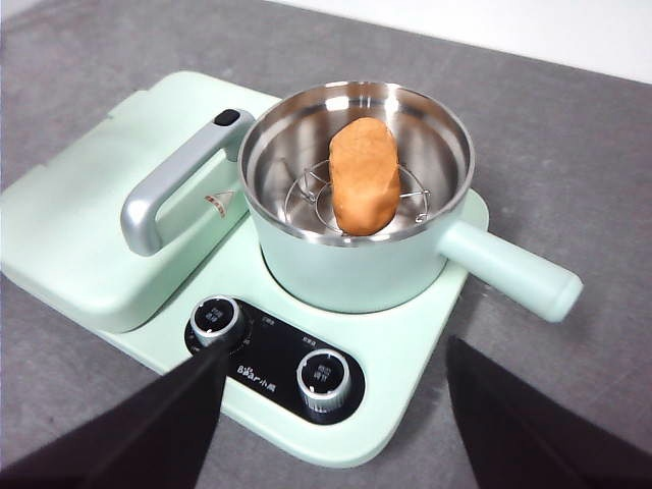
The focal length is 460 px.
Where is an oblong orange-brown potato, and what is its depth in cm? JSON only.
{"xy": [364, 175], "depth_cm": 29.8}
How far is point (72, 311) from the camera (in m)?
0.33
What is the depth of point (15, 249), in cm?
34.4
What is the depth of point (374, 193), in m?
0.29
